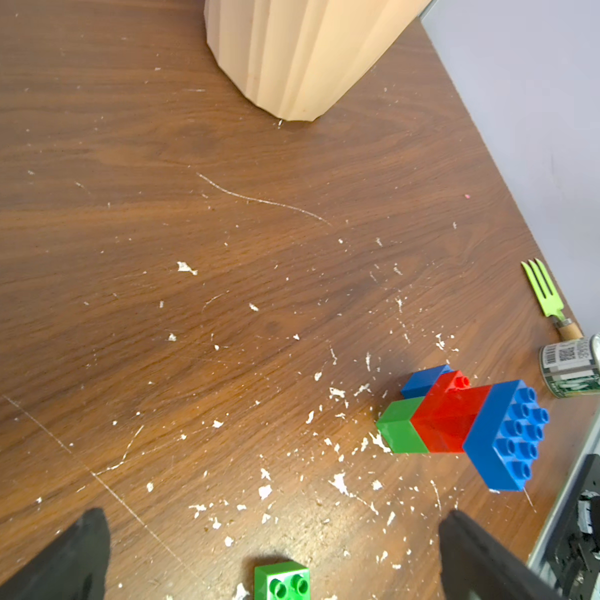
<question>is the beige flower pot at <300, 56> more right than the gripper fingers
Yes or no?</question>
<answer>Yes.</answer>
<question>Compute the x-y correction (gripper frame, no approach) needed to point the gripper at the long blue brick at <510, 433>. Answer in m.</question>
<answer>The sideways and vertical offset from the gripper's axis to the long blue brick at <510, 433> is 0.15 meters right and 0.06 meters down.</answer>
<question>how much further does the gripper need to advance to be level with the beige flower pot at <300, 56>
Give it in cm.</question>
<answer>About 29 centimeters along the axis.</answer>
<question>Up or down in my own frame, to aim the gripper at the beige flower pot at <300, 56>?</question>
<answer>To aim directly at the beige flower pot at <300, 56>, the end effector must shift, in its own frame, up.</answer>
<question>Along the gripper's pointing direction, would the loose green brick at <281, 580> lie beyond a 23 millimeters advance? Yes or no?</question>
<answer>Yes.</answer>
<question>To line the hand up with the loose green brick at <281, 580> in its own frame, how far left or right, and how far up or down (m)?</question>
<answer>The gripper should go 0.01 meters right and 0.14 meters down.</answer>
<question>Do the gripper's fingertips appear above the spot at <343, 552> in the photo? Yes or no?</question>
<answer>Yes.</answer>
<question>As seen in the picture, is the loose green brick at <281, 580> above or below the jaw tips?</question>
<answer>In the picture, the loose green brick at <281, 580> is below the jaw tips.</answer>
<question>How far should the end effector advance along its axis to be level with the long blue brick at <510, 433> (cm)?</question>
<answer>About 9 centimeters.</answer>
